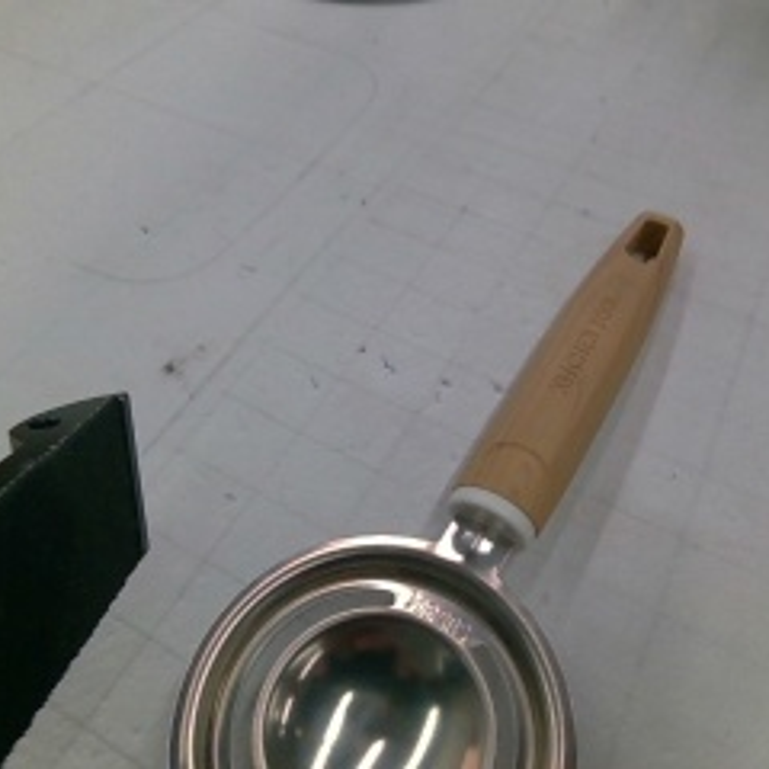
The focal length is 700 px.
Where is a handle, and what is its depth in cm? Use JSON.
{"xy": [536, 437], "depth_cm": 15.7}
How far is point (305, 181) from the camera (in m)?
0.236
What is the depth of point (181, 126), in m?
0.253
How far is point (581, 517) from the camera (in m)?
0.167
